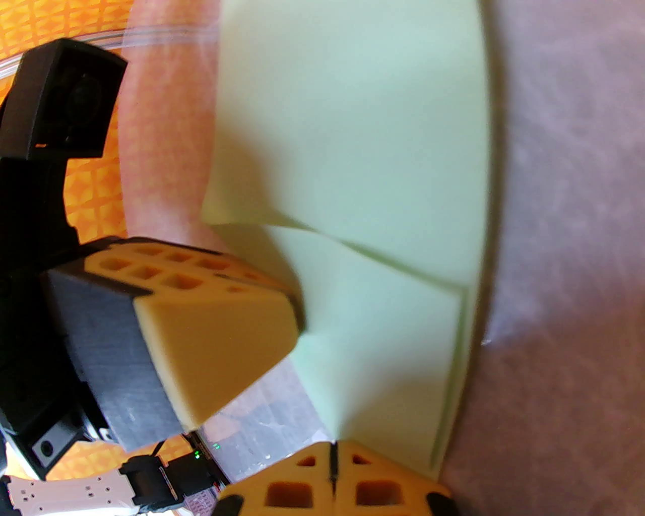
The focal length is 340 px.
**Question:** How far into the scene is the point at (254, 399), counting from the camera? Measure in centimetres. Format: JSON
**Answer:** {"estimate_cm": 14.5}

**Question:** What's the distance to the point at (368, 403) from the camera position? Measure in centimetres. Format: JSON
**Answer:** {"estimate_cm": 7.5}

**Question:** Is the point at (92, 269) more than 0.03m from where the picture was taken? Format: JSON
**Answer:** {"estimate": true}

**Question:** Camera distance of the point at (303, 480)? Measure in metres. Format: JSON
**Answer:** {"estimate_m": 0.068}

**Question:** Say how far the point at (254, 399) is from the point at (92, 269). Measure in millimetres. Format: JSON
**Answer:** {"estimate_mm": 99}

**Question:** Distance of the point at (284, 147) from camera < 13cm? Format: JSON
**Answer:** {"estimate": true}

